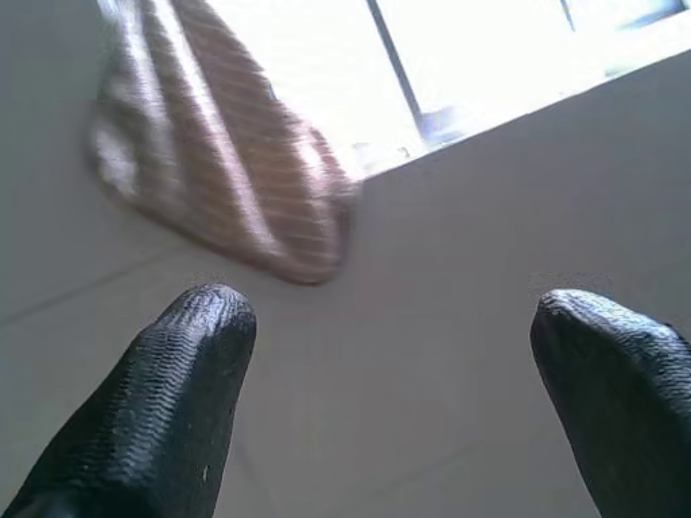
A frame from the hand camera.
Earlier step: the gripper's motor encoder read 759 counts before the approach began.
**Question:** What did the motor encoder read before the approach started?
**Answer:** 759 counts

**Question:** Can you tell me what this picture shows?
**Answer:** Two black, textured gripper fingers reach toward a plain grey surface, with a blurry brownish striped cloth hanging near a bright window at the top.

**Question:** I'm trying to tell which is farther from the camera, the point at x=169, y=427 or the point at x=150, y=121. Tell me briefly.
**Answer:** My answer is the point at x=150, y=121.

**Question:** please estimate depth for the point at x=233, y=206
Tell me briefly.
**Answer:** 48.7 cm from the camera.

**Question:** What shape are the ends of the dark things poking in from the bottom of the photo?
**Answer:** Rounded, blunt tips

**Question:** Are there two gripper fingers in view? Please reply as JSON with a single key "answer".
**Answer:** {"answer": "yes"}

**Question:** Using depth, how far is the point at x=233, y=206 from the striped towel near x=214, y=156? Tell me briefly.
**Answer:** Around 4.7 cm, point to point.

